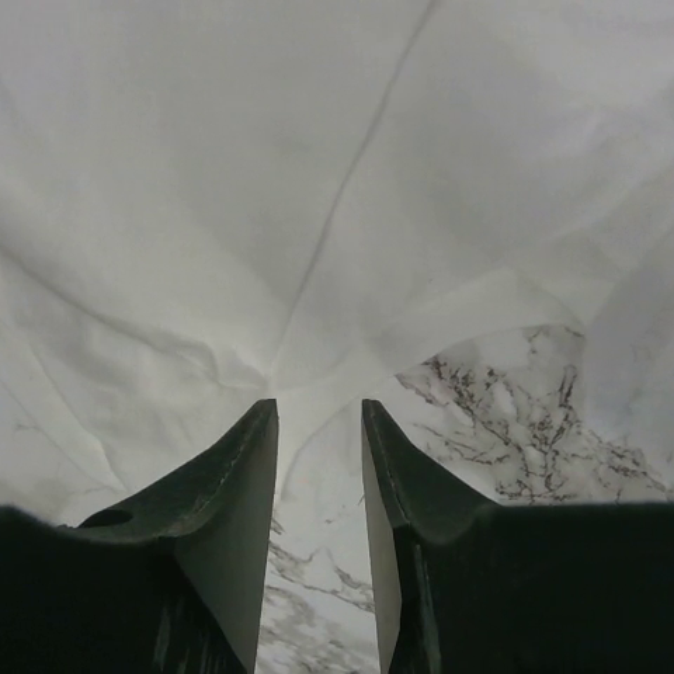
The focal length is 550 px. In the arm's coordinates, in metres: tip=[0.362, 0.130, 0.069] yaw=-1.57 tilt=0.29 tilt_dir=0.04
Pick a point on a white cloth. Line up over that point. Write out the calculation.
White cloth: pixel (176, 211)
Going straight down, the gripper lands at: (324, 312)
Offset right in the picture ≈ -0.046 m
Offset up in the picture ≈ 0.038 m
Picture right, in the arm's axes = (cos(yaw), sin(yaw)) = (cos(-1.57), sin(-1.57)) = (0.001, -1.000)
Picture up, in the arm's axes = (-sin(yaw), cos(yaw)) = (1.000, 0.001)
Move = offset right × picture right + offset up × picture up = -0.046 × (0.001, -1.000) + 0.038 × (1.000, 0.001) = (0.038, 0.046) m
Goal = tip + move = (0.362, 0.130) + (0.038, 0.046) = (0.400, 0.176) m
Length of the move = √(0.038² + 0.046²) = 0.060 m
Lined up before moving (within 0.02 m)? 0.060 ≥ 0.02, so no
